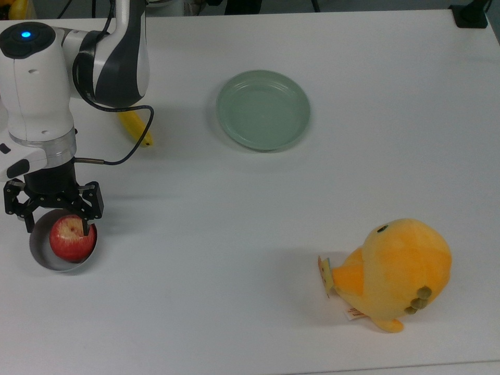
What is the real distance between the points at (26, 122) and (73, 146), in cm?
8.1
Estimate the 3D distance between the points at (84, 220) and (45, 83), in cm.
26.3
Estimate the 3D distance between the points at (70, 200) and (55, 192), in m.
0.046
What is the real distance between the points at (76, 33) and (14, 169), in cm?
20.6
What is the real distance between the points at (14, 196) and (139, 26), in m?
0.322
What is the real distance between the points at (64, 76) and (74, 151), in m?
0.121
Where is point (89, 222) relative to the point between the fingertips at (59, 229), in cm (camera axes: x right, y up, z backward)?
5.7, 1.5, 2.3
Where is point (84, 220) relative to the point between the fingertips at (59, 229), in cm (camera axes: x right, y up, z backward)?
5.0, 1.9, 3.4
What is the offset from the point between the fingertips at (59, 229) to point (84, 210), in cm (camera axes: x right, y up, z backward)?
4.9, 3.5, 2.4
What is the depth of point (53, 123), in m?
0.611
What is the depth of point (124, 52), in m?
0.620
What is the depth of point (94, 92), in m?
0.648
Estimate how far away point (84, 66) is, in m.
0.627
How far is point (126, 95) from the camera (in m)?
0.644
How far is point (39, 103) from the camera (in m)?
0.580
